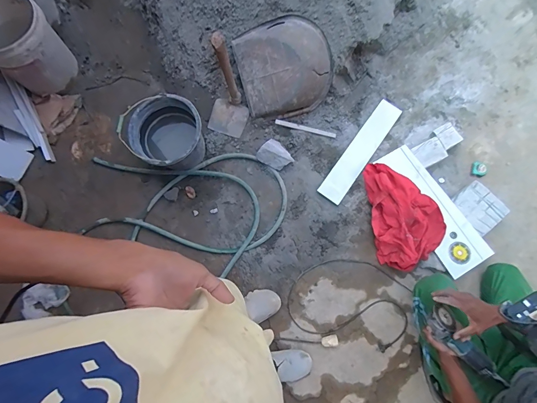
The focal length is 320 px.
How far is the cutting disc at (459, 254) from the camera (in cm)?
134.1
